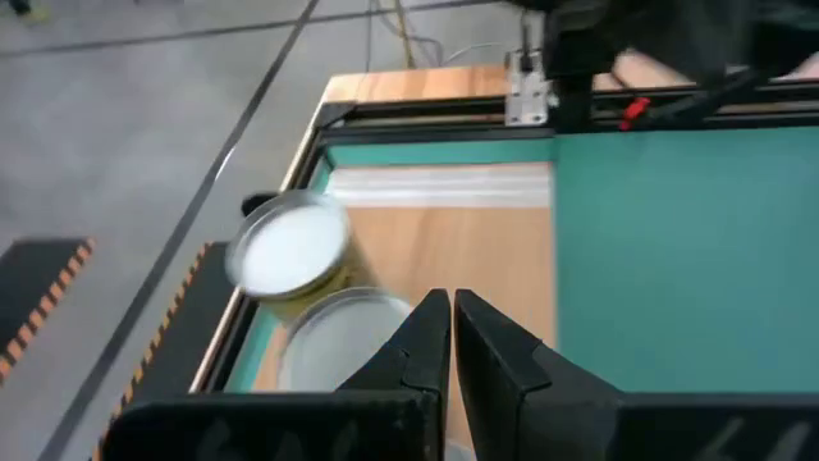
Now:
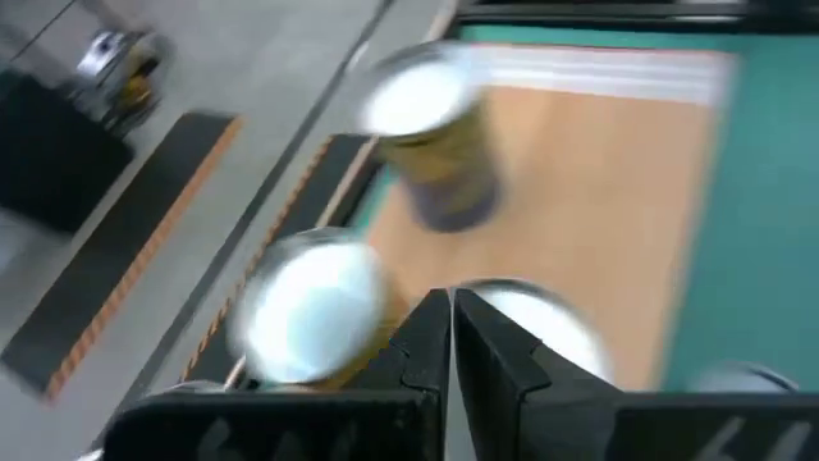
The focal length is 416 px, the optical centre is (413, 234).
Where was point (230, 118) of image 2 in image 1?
[79, 241]
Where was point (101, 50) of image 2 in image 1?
out of view
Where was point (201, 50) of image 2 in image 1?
[33, 173]
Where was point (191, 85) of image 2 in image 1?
[20, 212]
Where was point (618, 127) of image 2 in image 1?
[475, 232]
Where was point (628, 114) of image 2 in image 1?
[480, 220]
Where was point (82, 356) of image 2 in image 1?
out of view
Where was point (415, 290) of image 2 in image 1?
hidden
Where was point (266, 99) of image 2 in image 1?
[122, 218]
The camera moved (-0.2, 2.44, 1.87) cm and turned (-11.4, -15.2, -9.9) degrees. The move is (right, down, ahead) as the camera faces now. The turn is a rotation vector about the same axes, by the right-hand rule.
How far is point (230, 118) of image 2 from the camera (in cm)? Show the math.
In image 1: (79, 241)
Lens distortion: small
With the camera's turn undone = (79, 241) rotated by (11.4, 15.2, 9.9) degrees = (235, 121)
Shift in x = 235 - 230 = 5 px, too small to triangulate
Estimated depth ≈ 214.7 cm
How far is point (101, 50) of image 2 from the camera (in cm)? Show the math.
In image 1: out of view, so can't triangulate
Estimated depth ≈ 270.8 cm
